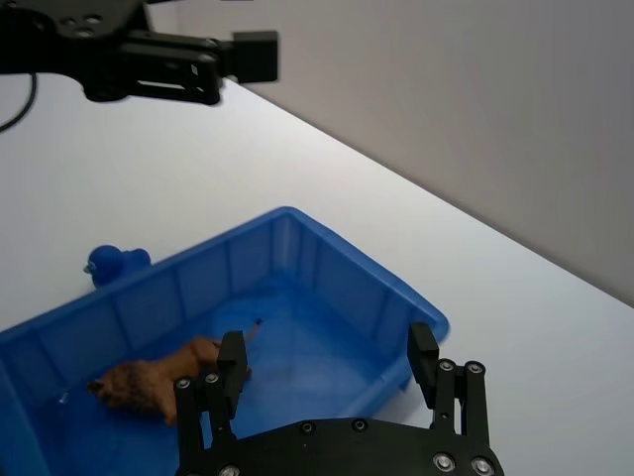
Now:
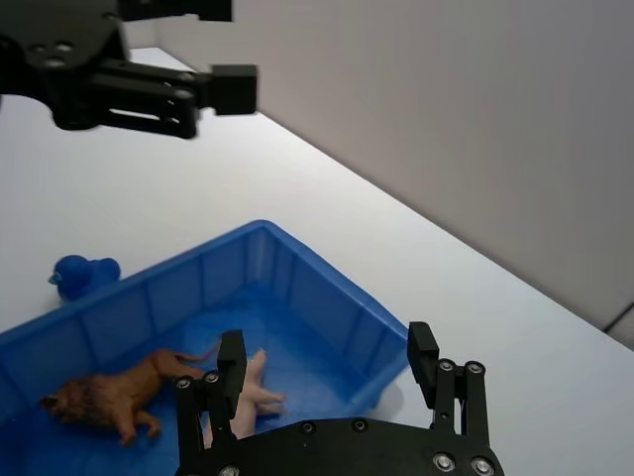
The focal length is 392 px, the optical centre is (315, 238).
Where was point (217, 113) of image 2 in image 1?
[239, 82]
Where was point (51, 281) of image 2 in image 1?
[85, 270]
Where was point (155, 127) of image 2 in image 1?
[180, 96]
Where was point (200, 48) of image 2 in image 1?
hidden
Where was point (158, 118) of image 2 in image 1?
[183, 88]
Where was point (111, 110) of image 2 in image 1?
[139, 82]
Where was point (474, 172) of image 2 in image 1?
[500, 154]
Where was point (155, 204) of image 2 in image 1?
[181, 199]
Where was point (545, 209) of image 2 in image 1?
[578, 189]
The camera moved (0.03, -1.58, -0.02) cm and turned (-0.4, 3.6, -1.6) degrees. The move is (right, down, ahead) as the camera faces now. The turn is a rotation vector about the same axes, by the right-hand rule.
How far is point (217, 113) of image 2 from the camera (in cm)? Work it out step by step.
Same point in image 1: (239, 82)
Lens distortion: small
Corrected for the turn = (239, 82) rotated by (0.4, -3.6, 1.6) degrees = (217, 74)
Parallax in y = 74 - 113 = -39 px
Pixels from centre = 74 - 238 = -164 px
Depth = (focal length * move down - pixels from centre * move ahead) / parallax = (392 * (-1.58) - (-164) * (-0.02)) / (-39) = (-619.36 - 3.28) / (-39) = -622.64 / (-39) = 16.0 cm
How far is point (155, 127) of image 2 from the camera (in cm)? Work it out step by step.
Same point in image 1: (180, 96)
Lens distortion: small
Corrected for the turn = (180, 96) rotated by (0.4, -3.6, 1.6) degrees = (156, 85)
Parallax in y = 85 - 127 = -42 px
Pixels from centre = 85 - 238 = -153 px
Depth = (focal length * move down - pixels from centre * move ahead) / parallax = (392 * (-1.58) - (-153) * (-0.02)) / (-42) = (-619.36 - 3.06) / (-42) = -622.42 / (-42) = 14.8 cm
